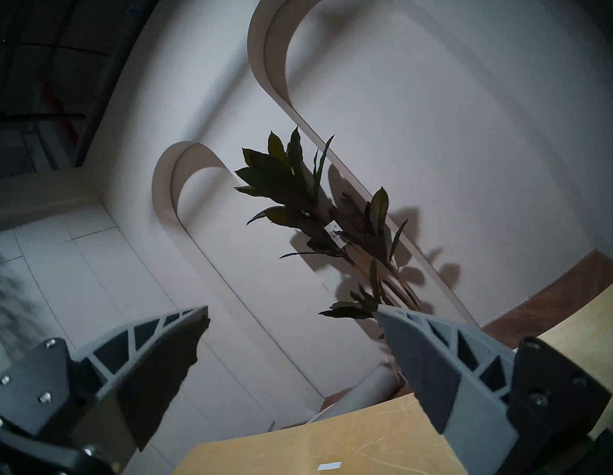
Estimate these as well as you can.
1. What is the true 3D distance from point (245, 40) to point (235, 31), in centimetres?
9.9cm
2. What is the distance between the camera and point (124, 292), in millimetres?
1788mm
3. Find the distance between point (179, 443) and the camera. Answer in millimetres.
1425mm
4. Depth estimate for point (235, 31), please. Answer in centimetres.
128.9cm
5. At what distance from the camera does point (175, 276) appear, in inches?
77.6in
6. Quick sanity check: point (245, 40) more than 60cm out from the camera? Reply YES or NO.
YES
